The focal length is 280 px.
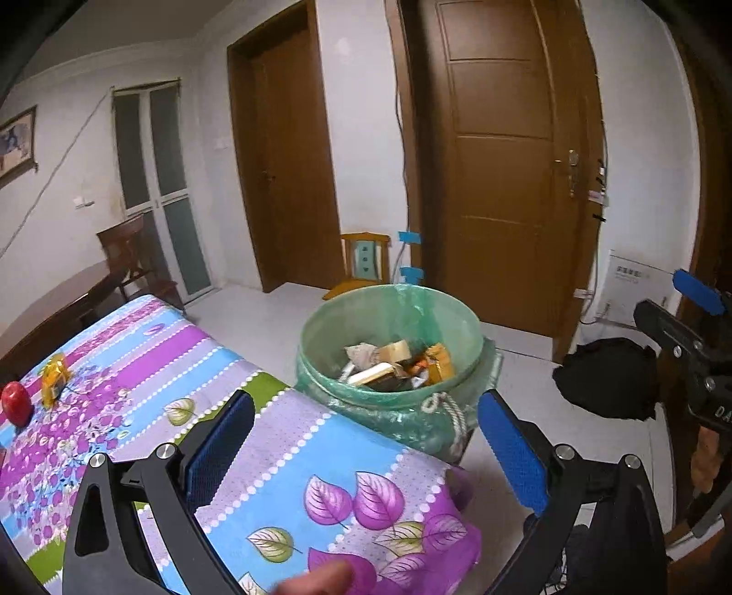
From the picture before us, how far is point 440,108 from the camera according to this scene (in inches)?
40.11

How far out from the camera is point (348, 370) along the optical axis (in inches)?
16.11

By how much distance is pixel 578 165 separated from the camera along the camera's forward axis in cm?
78.4

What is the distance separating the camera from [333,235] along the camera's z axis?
1.689 meters

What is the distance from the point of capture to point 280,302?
1.896 meters

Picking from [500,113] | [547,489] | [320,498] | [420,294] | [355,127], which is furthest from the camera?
[355,127]

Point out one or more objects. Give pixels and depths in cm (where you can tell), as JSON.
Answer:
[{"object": "apple", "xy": [16, 403]}, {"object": "bin", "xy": [389, 330], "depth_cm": 45.9}]

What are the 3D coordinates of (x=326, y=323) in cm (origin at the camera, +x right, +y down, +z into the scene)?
(-5.6, 1.9, 40.4)

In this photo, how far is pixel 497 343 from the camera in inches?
50.90

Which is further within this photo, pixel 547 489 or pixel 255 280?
pixel 255 280

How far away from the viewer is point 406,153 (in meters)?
1.053

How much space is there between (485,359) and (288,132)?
179.8 centimetres

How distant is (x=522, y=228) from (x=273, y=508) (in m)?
1.350

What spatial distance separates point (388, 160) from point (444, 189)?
30.7 centimetres

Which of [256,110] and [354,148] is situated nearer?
[354,148]

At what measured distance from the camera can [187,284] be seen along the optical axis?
203.8 centimetres

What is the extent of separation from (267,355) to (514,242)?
4.453 feet

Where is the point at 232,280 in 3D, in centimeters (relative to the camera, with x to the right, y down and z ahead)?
(-118.2, -26.5, 229.3)
